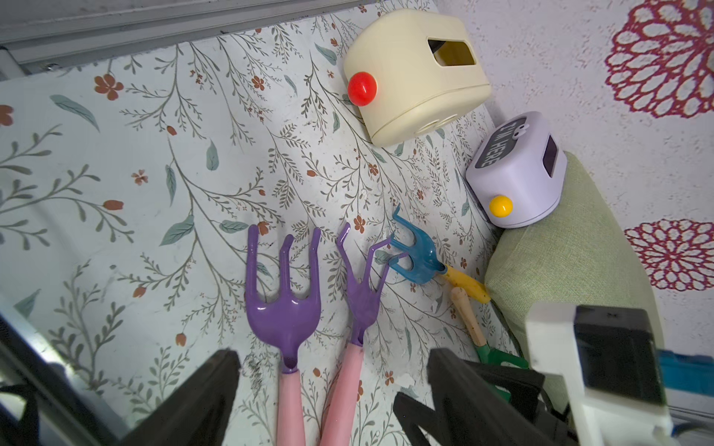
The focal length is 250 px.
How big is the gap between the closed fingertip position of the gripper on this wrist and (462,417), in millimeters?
43

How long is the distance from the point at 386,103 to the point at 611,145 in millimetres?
518

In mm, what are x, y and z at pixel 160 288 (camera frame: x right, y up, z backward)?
(-131, -46, -183)

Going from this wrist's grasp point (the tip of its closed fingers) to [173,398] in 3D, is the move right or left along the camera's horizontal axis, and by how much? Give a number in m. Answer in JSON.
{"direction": "left", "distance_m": 0.046}

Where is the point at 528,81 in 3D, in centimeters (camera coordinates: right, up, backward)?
(38.2, 26.4, -50.0)

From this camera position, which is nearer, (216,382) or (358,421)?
(216,382)

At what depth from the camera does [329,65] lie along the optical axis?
31.2cm

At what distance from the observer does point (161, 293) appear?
18.3 centimetres

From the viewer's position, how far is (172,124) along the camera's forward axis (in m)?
0.207

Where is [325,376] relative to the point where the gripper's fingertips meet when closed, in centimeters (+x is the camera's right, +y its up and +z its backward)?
(-1.3, -8.7, -14.1)

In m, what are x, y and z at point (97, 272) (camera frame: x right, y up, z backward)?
(-0.162, -0.032, -0.167)

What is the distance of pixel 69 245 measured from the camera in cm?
16.2

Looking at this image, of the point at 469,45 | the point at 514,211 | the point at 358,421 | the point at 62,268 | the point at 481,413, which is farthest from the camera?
the point at 514,211

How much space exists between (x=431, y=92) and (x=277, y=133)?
0.159 metres

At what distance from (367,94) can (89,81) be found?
0.745 ft

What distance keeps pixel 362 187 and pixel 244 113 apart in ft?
0.480

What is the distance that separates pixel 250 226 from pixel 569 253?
41.4 cm

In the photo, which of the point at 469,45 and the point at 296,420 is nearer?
the point at 296,420

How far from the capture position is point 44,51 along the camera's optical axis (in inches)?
6.85

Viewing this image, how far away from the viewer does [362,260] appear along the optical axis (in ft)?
0.924

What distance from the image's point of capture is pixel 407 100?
249 millimetres

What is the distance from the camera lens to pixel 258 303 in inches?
8.39

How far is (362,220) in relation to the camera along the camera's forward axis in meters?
0.293

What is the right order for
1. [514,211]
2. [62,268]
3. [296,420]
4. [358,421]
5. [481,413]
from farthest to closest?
1. [514,211]
2. [358,421]
3. [296,420]
4. [62,268]
5. [481,413]

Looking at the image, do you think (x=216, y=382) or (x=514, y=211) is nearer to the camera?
(x=216, y=382)

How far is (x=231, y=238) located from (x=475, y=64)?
34.0 cm

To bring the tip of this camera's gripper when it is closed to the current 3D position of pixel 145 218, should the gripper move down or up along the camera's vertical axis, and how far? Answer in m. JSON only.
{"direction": "up", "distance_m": 0.052}
